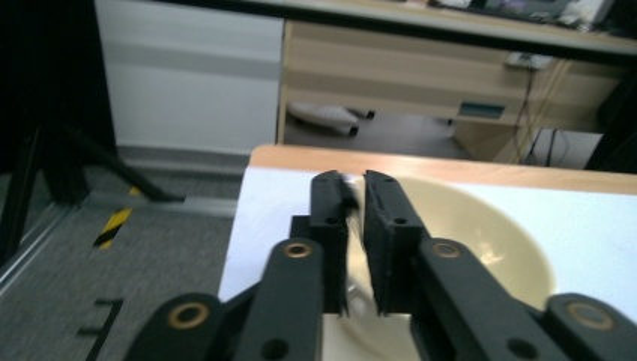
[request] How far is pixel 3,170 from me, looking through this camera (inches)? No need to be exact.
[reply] ~42 inches
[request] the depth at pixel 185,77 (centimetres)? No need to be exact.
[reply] ~123 centimetres
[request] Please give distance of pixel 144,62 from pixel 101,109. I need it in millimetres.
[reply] ~258 millimetres
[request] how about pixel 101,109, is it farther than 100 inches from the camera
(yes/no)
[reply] no
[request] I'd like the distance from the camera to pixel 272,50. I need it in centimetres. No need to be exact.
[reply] ~121 centimetres
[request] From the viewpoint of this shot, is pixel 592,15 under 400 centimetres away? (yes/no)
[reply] yes
